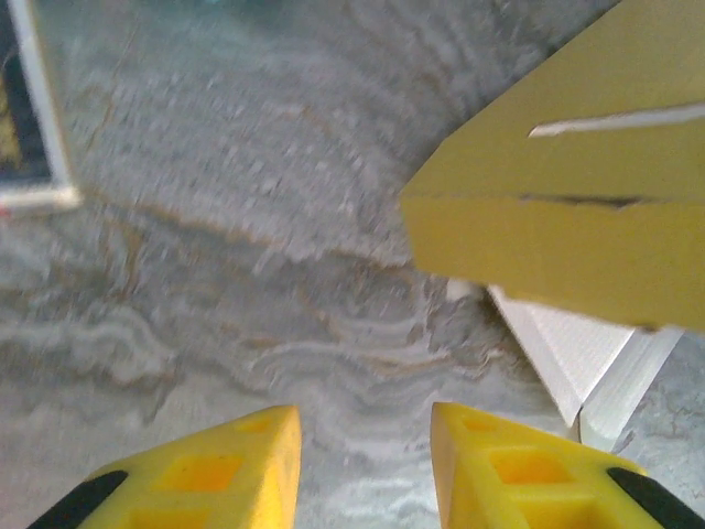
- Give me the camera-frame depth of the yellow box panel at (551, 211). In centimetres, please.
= 11.2
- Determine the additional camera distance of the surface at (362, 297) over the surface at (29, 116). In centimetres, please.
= 6.3
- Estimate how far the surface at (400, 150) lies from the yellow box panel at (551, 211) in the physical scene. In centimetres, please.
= 8.4
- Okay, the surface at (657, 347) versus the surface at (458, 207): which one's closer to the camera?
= surface at (458, 207)
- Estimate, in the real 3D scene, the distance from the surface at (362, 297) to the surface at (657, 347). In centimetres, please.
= 20.8
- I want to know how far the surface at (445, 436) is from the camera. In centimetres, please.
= 7.7
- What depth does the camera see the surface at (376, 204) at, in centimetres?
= 17.6
